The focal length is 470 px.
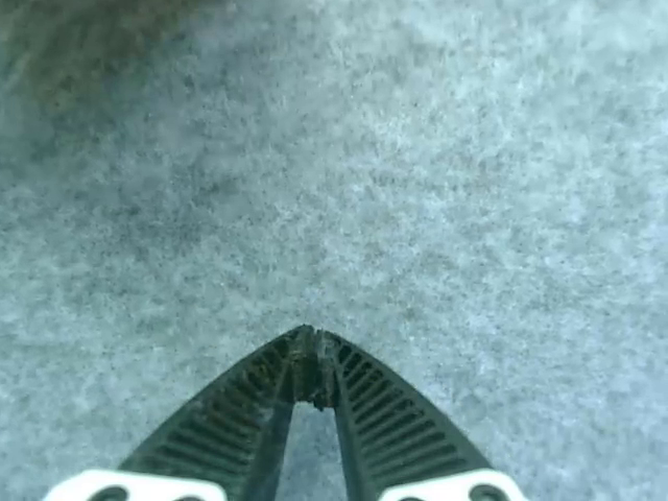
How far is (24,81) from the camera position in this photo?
0.543 ft

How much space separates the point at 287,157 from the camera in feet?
0.486

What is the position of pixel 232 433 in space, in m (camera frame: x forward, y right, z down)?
(0.088, -0.021, 0.034)

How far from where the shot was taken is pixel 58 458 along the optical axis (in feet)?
0.474

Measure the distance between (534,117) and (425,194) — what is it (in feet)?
0.128

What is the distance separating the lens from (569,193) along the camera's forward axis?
5.29 inches

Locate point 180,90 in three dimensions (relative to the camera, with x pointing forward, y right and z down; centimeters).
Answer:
(15.7, -5.5, -5.3)

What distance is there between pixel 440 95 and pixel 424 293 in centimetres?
6.1

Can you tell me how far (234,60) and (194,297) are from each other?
3.10 inches

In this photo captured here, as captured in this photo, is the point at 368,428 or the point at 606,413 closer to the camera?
the point at 368,428

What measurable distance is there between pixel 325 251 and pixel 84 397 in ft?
0.287

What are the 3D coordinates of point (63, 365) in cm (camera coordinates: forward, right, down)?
(14.8, -8.9, 3.6)

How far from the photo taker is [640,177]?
132mm

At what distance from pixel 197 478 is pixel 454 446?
4.5 centimetres

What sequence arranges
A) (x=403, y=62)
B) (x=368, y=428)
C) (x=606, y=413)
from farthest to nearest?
(x=403, y=62) → (x=606, y=413) → (x=368, y=428)

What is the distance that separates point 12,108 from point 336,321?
0.451 ft

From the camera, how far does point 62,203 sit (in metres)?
0.157

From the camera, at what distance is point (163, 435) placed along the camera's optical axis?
0.280 feet

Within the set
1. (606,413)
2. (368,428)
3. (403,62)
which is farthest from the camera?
(403,62)

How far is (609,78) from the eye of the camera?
0.137 meters

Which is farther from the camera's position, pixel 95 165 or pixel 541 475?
pixel 95 165

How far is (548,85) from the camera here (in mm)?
140

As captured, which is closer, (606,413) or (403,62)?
(606,413)
